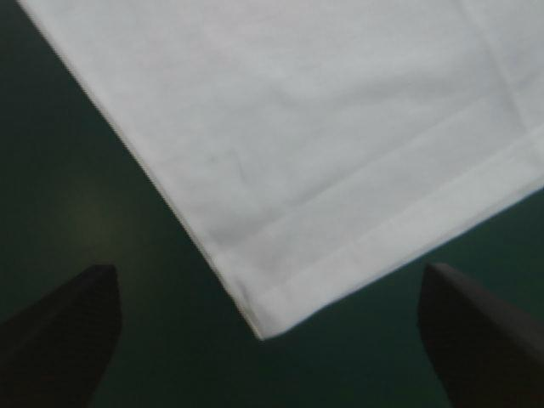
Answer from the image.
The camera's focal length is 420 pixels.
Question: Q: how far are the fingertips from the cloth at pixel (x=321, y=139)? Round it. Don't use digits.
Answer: ten centimetres

